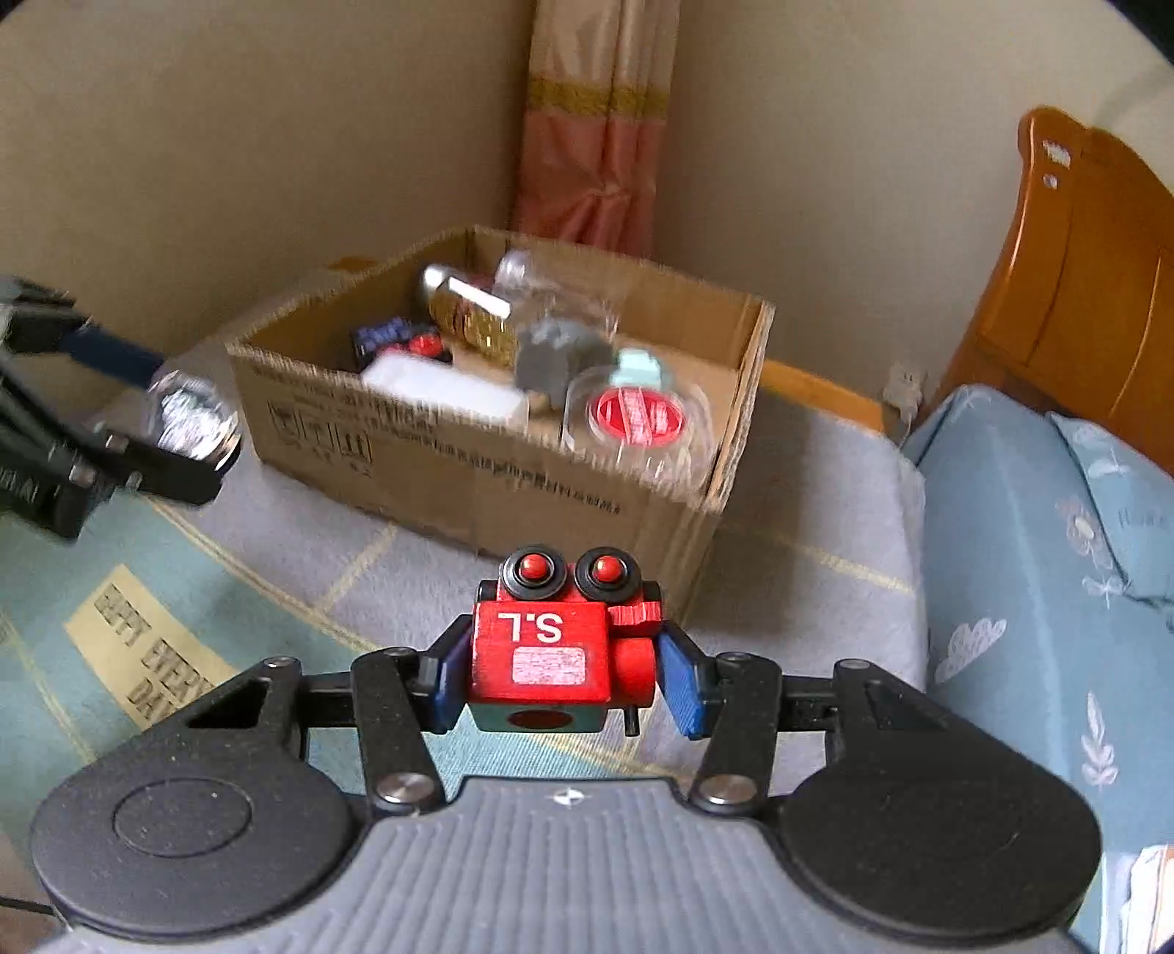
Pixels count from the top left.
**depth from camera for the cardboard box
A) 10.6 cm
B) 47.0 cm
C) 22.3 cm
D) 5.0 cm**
C) 22.3 cm

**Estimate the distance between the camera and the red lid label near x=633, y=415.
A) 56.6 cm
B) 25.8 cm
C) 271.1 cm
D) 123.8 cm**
B) 25.8 cm

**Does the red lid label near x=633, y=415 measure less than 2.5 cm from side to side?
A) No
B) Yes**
A) No

